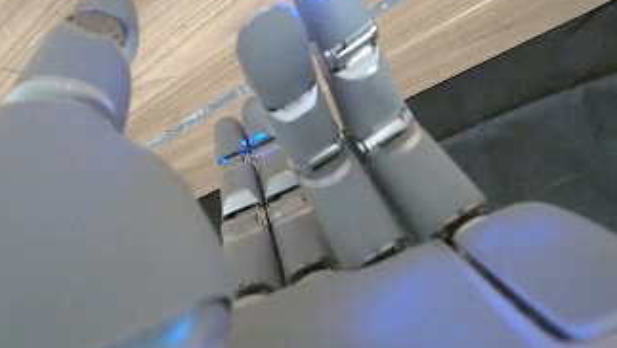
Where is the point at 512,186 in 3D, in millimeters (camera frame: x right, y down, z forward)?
(245, 14, 549)

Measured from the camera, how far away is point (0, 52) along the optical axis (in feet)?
0.814

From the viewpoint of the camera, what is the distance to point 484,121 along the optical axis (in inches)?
22.32

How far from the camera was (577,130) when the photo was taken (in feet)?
1.708

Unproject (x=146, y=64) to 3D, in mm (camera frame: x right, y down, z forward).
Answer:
(-126, -78, 315)

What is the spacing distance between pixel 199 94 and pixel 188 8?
12.0 cm

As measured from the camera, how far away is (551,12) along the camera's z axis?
0.490 meters

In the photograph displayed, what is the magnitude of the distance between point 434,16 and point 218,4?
0.217 m

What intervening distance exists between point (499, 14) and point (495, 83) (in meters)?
0.128

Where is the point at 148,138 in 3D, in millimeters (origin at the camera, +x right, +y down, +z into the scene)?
(-174, -35, 441)

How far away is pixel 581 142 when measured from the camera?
519 millimetres

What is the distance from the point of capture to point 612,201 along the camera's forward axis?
50.3cm

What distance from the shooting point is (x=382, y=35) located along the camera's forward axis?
0.403m

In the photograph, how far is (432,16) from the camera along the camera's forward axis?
1.327 ft

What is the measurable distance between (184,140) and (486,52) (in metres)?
0.371

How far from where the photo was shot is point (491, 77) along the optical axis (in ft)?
1.851
